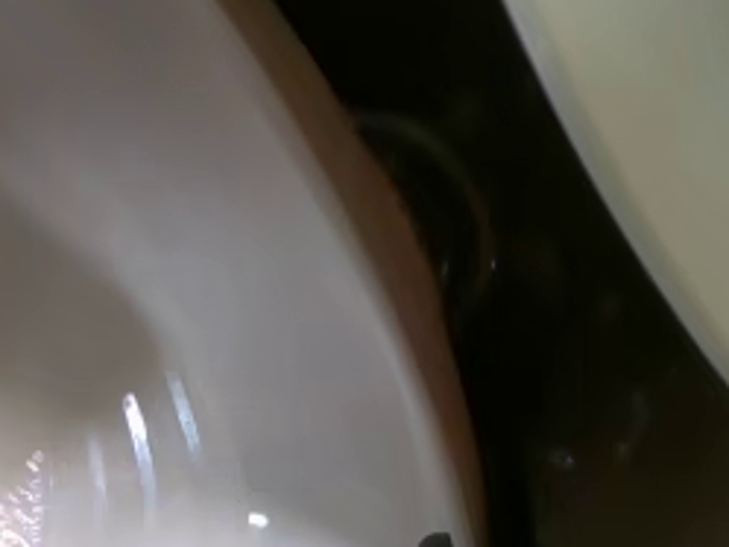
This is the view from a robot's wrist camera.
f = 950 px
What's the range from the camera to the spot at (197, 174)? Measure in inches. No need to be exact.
roughly 4 inches
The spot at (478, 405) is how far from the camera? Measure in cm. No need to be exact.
roughly 9 centimetres
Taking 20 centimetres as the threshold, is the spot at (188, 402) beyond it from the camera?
nope
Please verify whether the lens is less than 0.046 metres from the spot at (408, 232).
nope
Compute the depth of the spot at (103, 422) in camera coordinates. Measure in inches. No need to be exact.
roughly 4 inches
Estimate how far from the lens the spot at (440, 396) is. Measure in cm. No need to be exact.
roughly 9 centimetres
